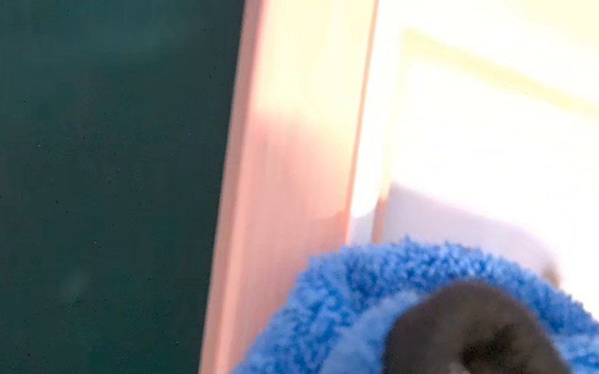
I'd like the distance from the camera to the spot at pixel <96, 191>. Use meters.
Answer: About 0.091 meters.
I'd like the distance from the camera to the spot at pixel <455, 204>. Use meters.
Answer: About 0.101 meters.
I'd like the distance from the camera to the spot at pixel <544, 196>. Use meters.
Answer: About 0.105 meters.
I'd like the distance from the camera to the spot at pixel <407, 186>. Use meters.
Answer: About 0.100 meters.
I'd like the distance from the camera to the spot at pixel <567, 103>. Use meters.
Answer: About 0.104 meters.
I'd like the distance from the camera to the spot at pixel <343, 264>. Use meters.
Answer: About 0.082 meters.
